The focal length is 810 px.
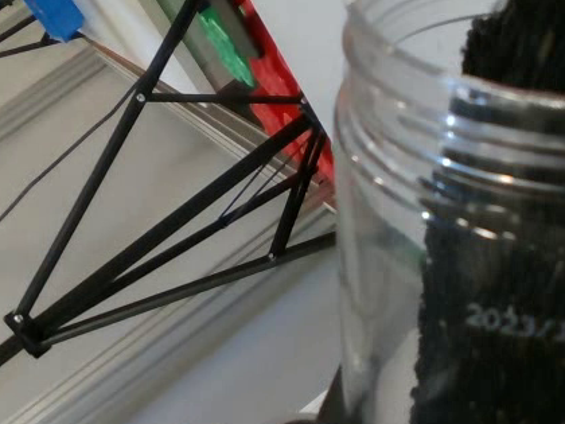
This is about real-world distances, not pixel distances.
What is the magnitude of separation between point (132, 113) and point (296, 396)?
1.316ft

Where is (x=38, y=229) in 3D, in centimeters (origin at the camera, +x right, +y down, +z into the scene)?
(-53.2, 3.9, 181.4)

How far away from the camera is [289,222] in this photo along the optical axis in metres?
0.934

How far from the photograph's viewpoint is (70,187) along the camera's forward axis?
1.903m

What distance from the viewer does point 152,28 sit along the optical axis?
1.351 m

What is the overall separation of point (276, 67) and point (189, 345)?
43.0cm

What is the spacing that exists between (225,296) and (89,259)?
490mm

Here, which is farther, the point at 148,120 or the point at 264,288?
the point at 148,120

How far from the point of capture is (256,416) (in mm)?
1034

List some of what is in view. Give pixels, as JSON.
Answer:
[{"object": "jar", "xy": [522, 330]}]

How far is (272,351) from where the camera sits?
3.657 ft

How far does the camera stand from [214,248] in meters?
1.286

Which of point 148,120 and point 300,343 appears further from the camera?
point 148,120

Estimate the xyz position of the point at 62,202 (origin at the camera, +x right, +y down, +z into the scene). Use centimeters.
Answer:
(-49.2, -2.0, 185.9)

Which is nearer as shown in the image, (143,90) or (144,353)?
(143,90)

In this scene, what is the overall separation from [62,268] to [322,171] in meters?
0.665

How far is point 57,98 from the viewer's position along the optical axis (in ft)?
7.978

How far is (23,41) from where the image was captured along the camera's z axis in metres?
2.747
